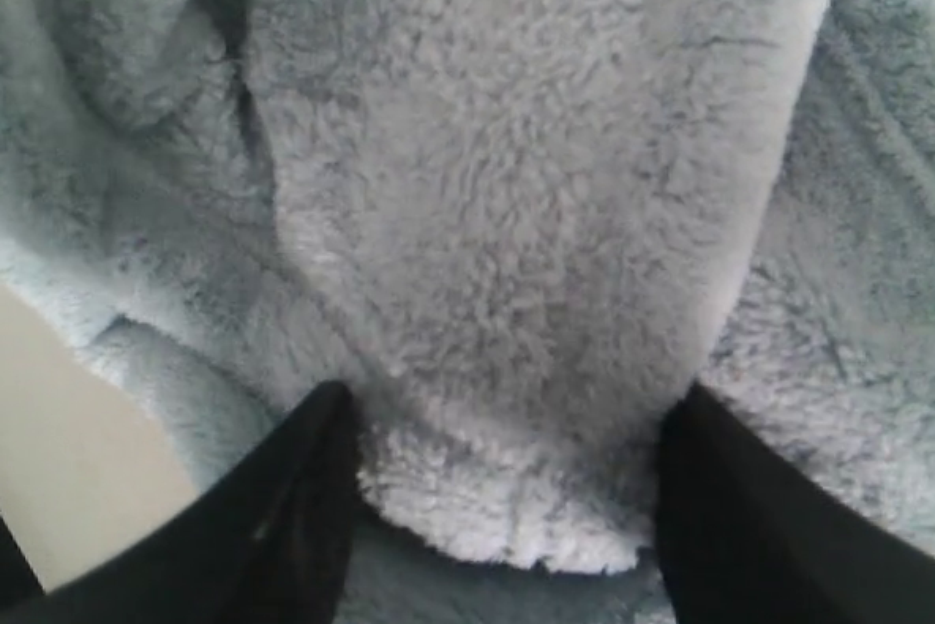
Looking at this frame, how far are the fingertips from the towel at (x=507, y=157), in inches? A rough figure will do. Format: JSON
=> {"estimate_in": 2}
